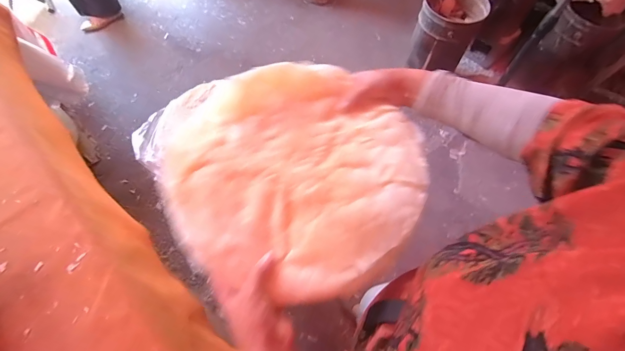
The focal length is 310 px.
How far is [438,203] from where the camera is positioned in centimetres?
138.2

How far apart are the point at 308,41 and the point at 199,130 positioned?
1696 millimetres

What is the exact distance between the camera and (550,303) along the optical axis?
7.80 inches

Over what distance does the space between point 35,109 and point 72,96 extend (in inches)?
22.20

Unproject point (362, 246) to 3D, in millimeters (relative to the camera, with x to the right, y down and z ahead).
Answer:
(63, 89, 391)

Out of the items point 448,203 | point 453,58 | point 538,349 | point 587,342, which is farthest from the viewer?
point 453,58

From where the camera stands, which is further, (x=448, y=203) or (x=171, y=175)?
(x=448, y=203)

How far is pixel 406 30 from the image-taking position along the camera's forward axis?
2.091 meters

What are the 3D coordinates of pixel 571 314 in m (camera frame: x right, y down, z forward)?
(0.151, 0.081, 0.181)

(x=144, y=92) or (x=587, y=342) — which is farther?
(x=144, y=92)

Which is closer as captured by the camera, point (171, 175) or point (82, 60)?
point (171, 175)

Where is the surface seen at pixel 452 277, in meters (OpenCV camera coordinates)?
(0.124, 0.090, 0.274)

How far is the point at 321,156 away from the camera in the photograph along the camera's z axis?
0.457 m

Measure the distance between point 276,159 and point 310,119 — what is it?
97mm

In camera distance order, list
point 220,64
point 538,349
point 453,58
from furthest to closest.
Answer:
point 220,64
point 453,58
point 538,349

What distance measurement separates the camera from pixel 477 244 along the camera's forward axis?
0.976 feet

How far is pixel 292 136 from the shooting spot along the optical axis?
0.472 meters

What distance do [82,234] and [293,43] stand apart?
1711mm

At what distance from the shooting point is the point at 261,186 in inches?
16.82

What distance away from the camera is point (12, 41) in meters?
1.052

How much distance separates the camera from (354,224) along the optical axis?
0.400m

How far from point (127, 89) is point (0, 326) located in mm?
1502

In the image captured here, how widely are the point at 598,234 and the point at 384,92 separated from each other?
34.2cm
